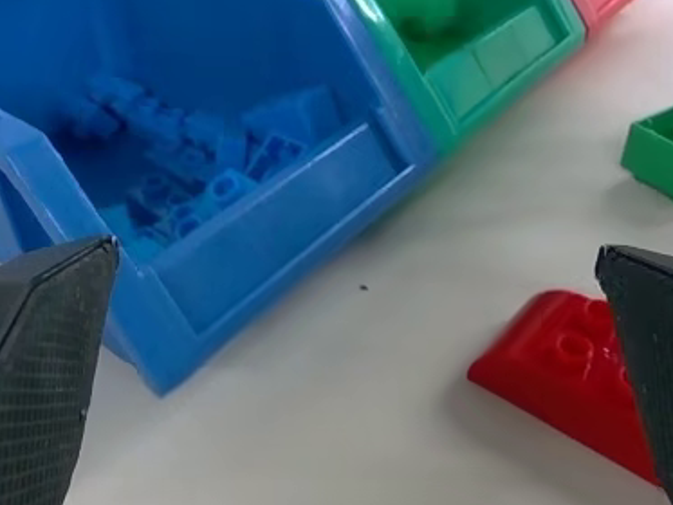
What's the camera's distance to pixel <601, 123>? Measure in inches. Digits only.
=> 11.4
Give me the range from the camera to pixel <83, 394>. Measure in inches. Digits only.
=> 3.4
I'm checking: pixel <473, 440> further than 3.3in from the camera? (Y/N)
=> Y
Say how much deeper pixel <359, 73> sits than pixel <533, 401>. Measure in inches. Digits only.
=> 1.5
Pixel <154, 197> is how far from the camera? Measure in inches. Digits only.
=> 9.8
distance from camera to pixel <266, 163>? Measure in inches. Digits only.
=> 9.0
